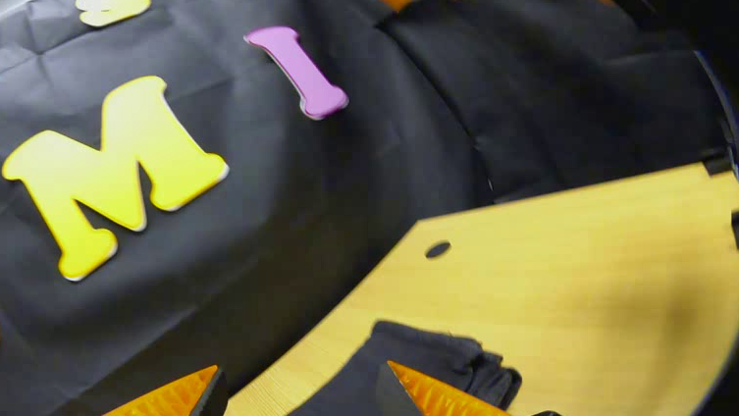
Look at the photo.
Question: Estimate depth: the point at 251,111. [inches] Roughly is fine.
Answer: 18 inches

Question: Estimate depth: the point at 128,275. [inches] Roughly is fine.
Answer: 14 inches

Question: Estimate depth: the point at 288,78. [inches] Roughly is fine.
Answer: 20 inches

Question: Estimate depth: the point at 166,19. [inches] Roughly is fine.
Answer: 17 inches

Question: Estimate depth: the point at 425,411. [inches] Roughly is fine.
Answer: 3 inches

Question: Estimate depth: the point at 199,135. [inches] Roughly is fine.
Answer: 17 inches

